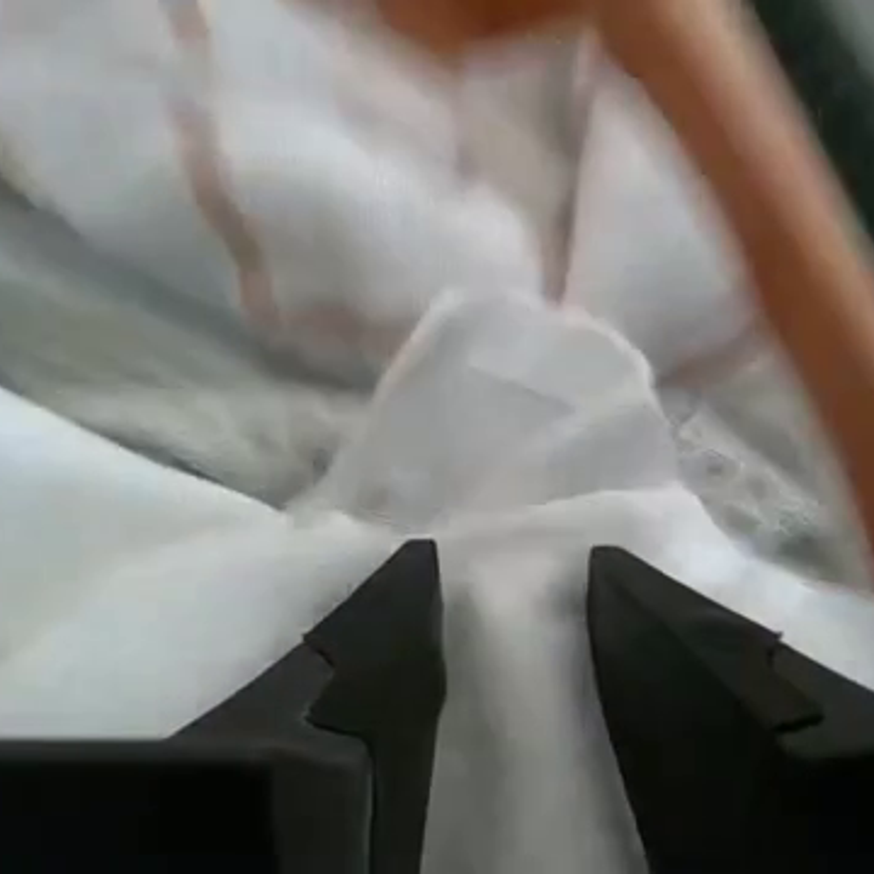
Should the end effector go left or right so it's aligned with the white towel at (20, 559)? Left
